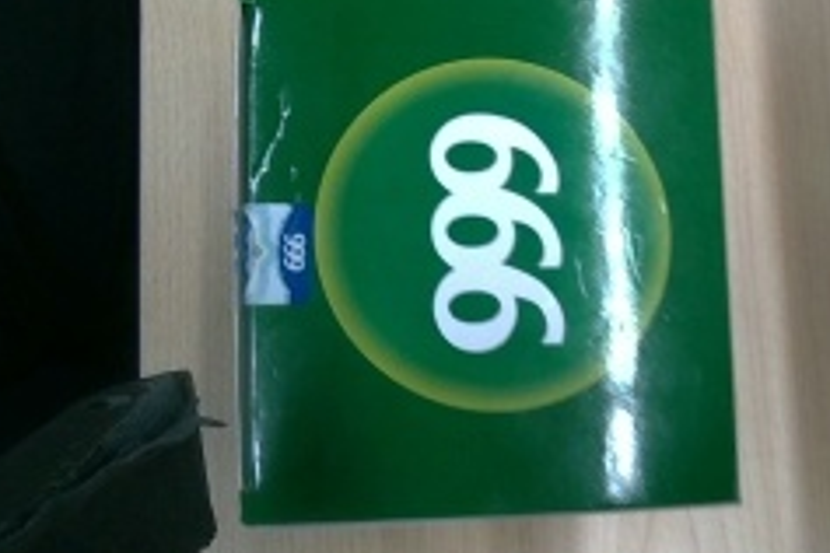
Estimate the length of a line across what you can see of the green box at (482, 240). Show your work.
True span ~ 7.7 cm
Opposite edges: (241, 245), (724, 235)
Span in the image = sqrt((724 - 241)**2 + (245 - 235)**2) = 483 px
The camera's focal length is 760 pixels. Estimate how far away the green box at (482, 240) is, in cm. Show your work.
Depth = focal length * true span / span in the image = 760 * 7.7 / 483 = 12.1 cm
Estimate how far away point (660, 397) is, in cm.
12.2
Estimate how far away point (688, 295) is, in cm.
12.5
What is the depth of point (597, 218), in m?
0.123
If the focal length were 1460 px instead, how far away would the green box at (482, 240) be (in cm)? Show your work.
Depth = focal length * true span / span in the image = 1460 * 7.7 / 483 = 23.3 cm
